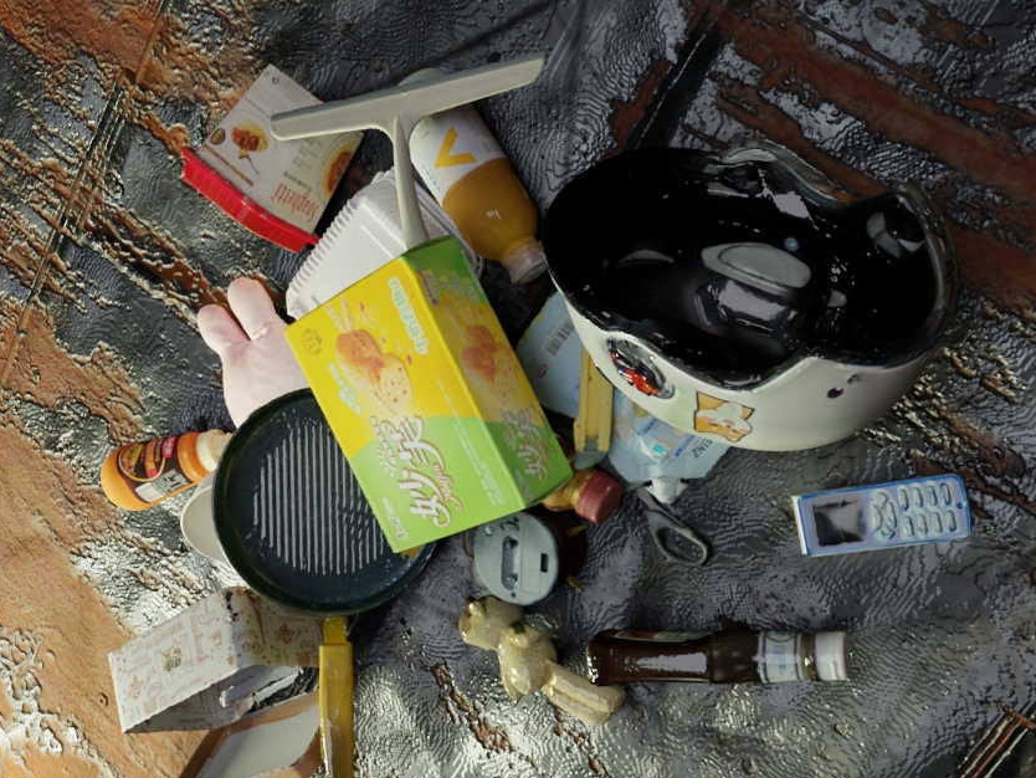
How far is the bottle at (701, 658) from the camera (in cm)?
87.6
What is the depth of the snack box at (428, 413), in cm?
89.1
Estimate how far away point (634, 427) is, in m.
0.886
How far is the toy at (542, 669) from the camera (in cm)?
95.8
